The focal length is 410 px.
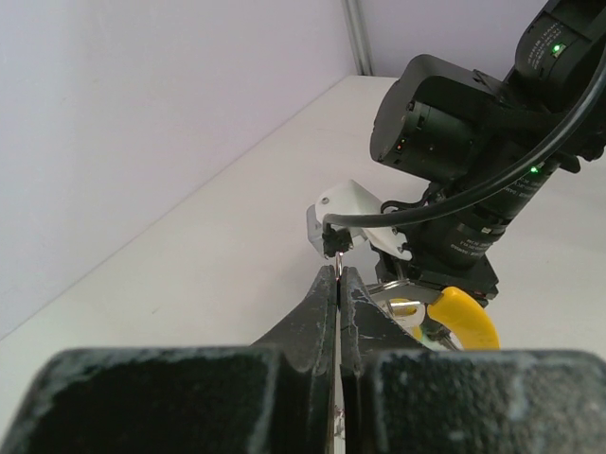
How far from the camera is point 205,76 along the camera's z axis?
695mm

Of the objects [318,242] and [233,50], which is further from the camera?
[233,50]

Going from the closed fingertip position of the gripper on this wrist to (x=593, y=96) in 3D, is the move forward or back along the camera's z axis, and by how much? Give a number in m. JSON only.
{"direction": "forward", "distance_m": 0.030}

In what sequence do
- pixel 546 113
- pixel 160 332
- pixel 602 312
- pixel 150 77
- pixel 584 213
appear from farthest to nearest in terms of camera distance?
1. pixel 150 77
2. pixel 160 332
3. pixel 584 213
4. pixel 602 312
5. pixel 546 113

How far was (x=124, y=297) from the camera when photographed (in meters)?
0.581

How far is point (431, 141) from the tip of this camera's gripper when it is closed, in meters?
0.122

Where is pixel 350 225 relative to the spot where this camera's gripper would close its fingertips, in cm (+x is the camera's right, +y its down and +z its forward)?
(1.6, -1.9, 10.1)

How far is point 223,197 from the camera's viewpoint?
2.286 feet

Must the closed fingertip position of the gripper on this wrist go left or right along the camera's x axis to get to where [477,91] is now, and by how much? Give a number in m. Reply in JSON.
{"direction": "right", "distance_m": 0.084}

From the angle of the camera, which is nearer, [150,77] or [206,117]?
[150,77]

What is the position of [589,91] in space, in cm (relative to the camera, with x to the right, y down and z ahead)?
(13.6, -6.5, 18.0)

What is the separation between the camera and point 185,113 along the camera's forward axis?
687mm

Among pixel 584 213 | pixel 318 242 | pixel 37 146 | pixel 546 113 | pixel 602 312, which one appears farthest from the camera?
pixel 37 146

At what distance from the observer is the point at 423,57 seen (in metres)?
0.232

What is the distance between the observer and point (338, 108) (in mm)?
817

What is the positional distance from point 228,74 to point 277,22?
146 millimetres

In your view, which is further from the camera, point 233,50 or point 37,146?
point 233,50

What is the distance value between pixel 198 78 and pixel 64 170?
0.246m

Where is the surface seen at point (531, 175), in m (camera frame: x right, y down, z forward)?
(0.142, -0.032, 0.240)

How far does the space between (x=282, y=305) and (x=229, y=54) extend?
463 mm

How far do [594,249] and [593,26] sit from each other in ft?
0.944

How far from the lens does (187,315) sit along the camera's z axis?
0.518m

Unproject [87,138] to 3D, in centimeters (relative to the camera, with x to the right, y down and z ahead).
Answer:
(-29.8, -12.3, 60.0)

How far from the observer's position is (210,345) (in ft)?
1.544

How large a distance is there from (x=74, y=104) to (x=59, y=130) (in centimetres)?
4.1

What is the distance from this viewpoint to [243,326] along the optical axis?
0.475 metres

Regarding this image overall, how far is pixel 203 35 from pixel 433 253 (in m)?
0.564
